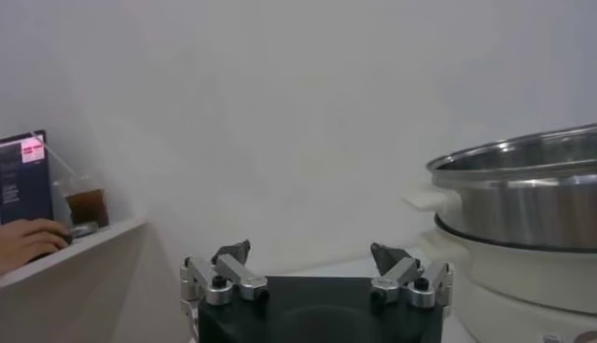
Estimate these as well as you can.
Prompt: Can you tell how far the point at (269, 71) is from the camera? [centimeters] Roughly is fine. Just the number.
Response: 69

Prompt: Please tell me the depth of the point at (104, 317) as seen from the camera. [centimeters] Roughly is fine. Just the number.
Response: 80

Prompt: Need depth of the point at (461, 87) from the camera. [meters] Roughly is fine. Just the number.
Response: 0.66

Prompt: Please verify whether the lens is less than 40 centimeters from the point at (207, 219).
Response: no

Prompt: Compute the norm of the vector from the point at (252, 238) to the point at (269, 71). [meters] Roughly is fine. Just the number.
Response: 0.39

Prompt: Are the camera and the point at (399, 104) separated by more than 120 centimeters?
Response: no

